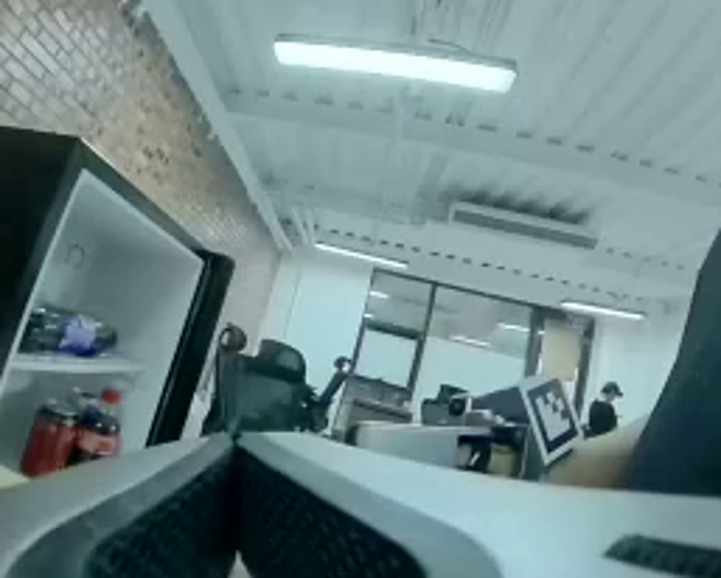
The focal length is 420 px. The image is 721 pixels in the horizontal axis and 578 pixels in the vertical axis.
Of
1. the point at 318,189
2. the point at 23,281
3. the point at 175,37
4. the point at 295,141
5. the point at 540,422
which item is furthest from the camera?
the point at 318,189

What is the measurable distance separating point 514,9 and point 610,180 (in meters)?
1.609

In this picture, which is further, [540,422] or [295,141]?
[295,141]

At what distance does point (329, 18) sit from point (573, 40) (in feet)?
4.500

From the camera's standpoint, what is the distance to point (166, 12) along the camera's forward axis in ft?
5.925

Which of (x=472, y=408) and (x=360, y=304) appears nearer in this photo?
(x=472, y=408)

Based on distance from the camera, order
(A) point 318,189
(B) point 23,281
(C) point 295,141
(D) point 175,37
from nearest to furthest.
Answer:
(B) point 23,281
(D) point 175,37
(C) point 295,141
(A) point 318,189

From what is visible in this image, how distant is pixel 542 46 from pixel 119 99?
229.4 centimetres

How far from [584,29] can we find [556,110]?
71.2cm

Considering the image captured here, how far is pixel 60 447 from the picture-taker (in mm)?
499

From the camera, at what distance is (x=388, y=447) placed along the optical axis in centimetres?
32.1

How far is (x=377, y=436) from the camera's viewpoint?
32.3cm

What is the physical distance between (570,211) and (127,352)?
402.7 centimetres

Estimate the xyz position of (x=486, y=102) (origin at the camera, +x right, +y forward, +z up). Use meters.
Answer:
(0.891, 2.749, 1.203)

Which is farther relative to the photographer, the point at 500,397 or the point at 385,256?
the point at 385,256

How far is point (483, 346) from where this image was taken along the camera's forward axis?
4.995 m

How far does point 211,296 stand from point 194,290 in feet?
0.103

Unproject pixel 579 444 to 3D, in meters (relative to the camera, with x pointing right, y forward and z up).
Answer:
(0.197, 0.379, -0.138)

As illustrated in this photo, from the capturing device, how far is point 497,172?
350.4cm

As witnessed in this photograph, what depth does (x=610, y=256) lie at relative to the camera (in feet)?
14.406

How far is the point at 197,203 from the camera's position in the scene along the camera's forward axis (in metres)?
2.893

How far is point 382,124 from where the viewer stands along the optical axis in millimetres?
3096

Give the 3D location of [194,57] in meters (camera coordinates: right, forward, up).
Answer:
(-0.969, 2.245, 1.454)
